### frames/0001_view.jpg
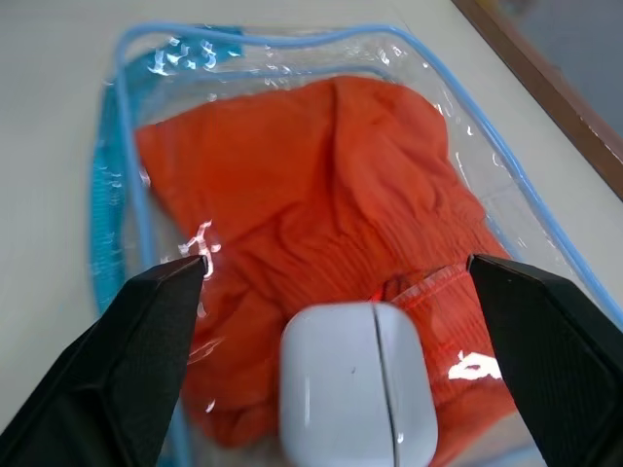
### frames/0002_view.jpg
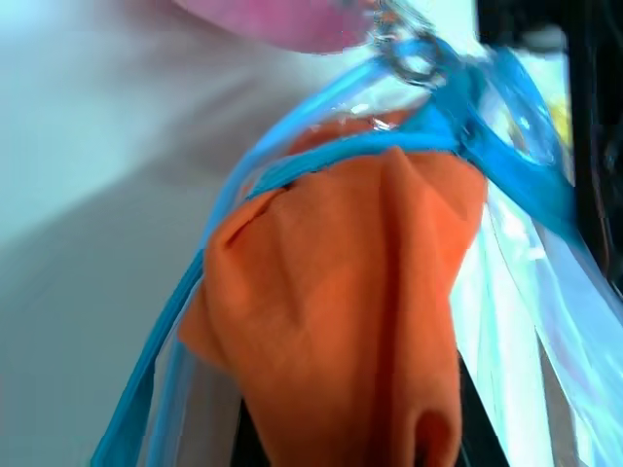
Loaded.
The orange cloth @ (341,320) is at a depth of 2.5 inches.
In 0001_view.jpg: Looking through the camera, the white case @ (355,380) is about 4.4 inches away.
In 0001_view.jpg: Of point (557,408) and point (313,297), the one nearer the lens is point (557,408).
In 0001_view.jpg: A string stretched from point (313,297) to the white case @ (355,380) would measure 1.7 inches.
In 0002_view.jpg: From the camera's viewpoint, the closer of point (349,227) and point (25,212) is point (349,227).
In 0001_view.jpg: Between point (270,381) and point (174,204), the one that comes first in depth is point (270,381).
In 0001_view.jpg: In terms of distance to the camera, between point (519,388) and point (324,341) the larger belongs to point (324,341).
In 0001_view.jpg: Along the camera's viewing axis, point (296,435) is 4.1 inches out.
